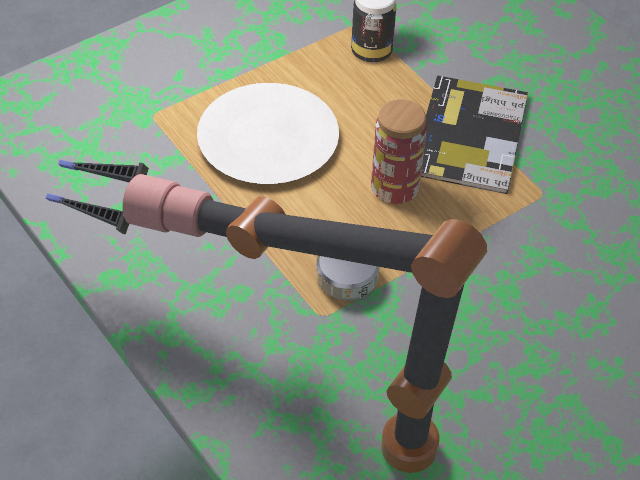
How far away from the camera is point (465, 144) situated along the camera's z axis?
1.716 metres

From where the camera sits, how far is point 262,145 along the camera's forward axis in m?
1.715

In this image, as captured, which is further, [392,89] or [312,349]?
[392,89]

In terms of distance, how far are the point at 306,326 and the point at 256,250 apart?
0.626 feet

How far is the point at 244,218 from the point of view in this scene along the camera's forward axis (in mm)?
1359

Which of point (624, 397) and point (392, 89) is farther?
point (392, 89)

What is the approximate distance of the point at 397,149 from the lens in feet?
5.115

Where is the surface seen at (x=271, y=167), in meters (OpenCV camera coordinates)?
(-0.071, -0.106, 1.685)

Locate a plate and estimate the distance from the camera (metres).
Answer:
(268, 133), 1.731 metres

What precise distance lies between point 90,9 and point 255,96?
1.415 metres

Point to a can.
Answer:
[345, 278]

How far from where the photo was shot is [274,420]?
55.99 inches

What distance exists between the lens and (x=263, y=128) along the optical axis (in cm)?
173.8

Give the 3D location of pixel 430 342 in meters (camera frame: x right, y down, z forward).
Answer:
(0.114, 0.105, 1.185)

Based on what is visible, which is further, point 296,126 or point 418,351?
point 296,126

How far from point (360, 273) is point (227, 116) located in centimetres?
37.3

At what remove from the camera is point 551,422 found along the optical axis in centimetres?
142.8

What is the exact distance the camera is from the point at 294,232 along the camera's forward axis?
1284 millimetres

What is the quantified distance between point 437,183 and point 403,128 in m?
0.165
